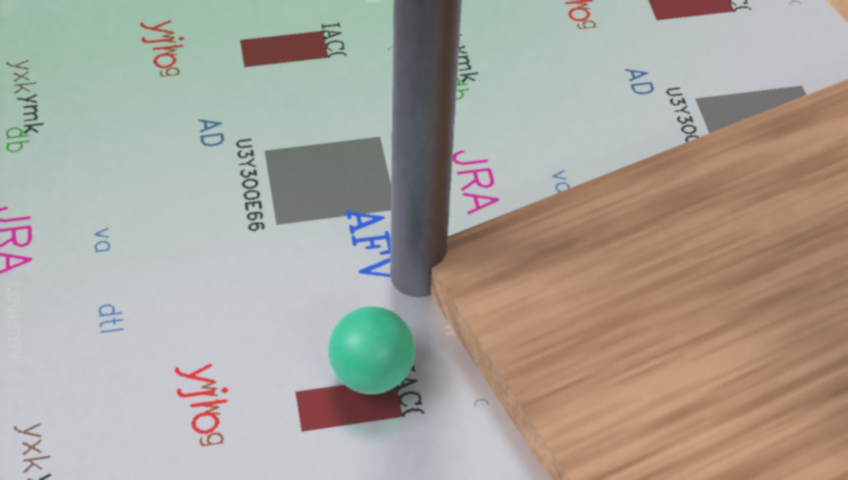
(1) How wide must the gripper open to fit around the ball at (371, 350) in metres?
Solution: 0.029 metres.
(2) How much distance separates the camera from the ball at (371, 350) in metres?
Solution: 0.492 metres.
